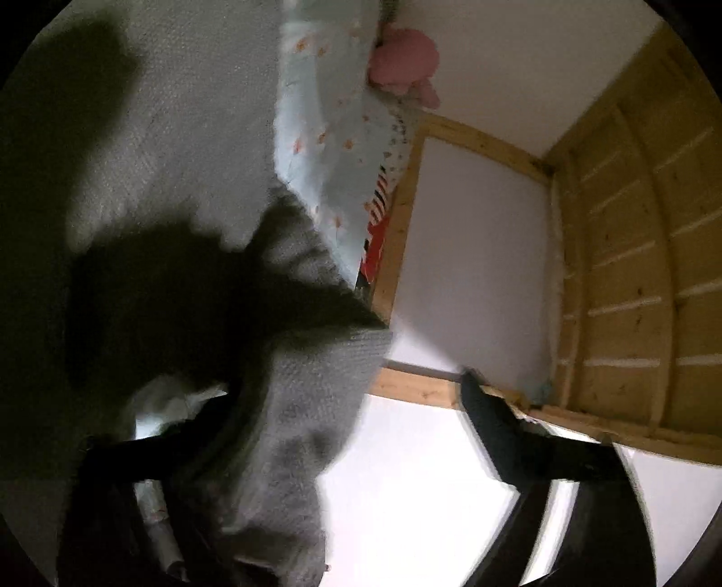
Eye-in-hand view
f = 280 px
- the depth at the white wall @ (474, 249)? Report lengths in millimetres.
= 948
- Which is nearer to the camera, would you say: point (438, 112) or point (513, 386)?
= point (513, 386)
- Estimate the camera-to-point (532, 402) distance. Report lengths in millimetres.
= 842
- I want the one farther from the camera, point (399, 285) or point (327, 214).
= point (399, 285)
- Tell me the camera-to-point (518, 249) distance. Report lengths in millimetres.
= 951
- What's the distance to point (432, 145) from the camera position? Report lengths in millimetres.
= 1026
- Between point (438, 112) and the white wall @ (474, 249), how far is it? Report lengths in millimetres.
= 652
